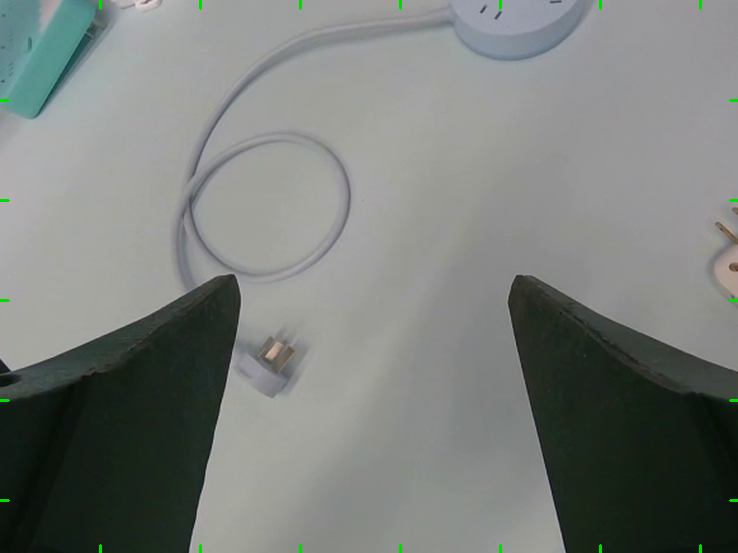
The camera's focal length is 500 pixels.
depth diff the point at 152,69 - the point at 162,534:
15.7 inches
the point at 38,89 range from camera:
20.0 inches
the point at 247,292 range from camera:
15.7 inches
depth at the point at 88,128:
19.7 inches
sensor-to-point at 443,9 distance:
16.5 inches
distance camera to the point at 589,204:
13.7 inches
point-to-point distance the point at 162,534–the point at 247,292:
12.0 inches
